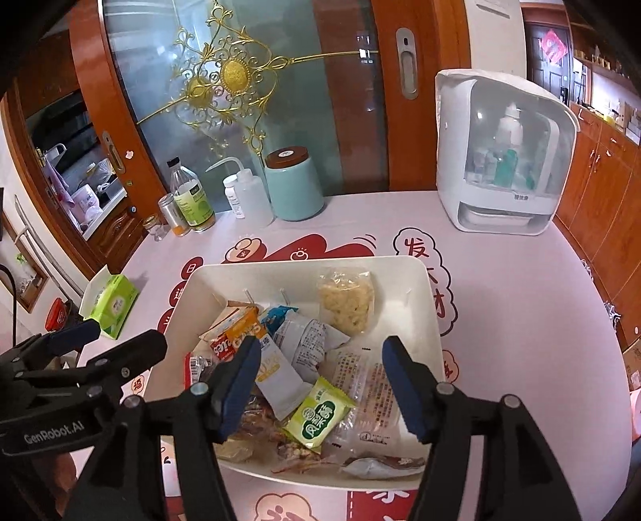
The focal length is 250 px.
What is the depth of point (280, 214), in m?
0.49
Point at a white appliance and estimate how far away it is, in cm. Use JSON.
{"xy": [504, 156], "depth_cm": 28.5}
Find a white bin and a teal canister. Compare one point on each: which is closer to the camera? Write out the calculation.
White bin: at (424, 296), depth ≈ 25.5 cm
Teal canister: at (295, 186), depth ≈ 44.2 cm
Comparison: 25.5 < 44.2
Closer to the camera: white bin
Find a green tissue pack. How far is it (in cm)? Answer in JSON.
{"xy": [114, 302], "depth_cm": 37.3}
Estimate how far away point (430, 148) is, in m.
0.45
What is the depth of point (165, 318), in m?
0.39
